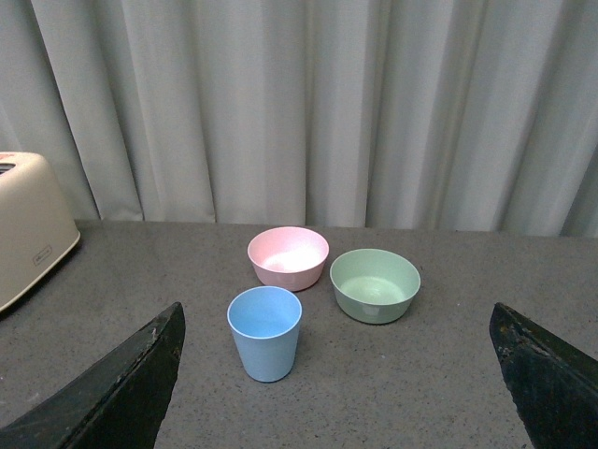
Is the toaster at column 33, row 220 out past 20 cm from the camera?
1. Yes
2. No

1

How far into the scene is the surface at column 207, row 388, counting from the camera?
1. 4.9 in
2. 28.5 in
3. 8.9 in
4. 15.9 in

4

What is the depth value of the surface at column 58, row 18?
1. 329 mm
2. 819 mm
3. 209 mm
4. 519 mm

4

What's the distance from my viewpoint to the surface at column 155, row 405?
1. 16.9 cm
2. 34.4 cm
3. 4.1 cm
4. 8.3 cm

4

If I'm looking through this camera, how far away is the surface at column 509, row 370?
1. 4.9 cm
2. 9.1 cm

2

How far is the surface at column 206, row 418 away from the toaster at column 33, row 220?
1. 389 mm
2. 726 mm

1

